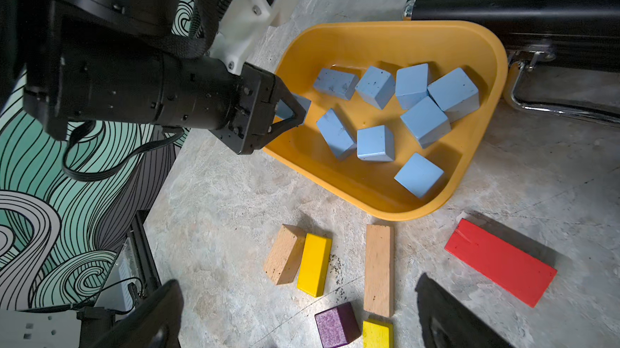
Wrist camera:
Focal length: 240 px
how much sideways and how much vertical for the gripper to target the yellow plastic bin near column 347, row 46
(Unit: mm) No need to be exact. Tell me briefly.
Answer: 66 mm right and 71 mm up.
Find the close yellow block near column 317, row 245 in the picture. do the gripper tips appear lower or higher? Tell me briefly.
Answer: In the picture, the gripper tips appear lower than the close yellow block near column 317, row 245.
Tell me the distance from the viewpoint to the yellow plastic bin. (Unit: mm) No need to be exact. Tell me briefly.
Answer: About 298 mm.
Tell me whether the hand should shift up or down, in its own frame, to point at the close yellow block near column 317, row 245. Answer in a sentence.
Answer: It's down in the gripper's frame.
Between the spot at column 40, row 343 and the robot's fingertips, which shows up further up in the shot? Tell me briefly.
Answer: The robot's fingertips are further up in the shot.
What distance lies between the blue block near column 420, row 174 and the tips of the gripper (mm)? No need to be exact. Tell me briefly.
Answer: My estimate: 165 mm.
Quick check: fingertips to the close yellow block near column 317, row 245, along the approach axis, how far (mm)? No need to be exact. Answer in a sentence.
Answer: It's 138 mm.
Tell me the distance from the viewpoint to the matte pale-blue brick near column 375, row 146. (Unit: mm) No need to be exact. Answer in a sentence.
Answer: It's about 241 mm away.
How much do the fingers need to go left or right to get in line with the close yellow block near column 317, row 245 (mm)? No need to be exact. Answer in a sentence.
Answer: I'd say 26 mm right.
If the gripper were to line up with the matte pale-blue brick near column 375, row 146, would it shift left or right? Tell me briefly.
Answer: Easy: right.
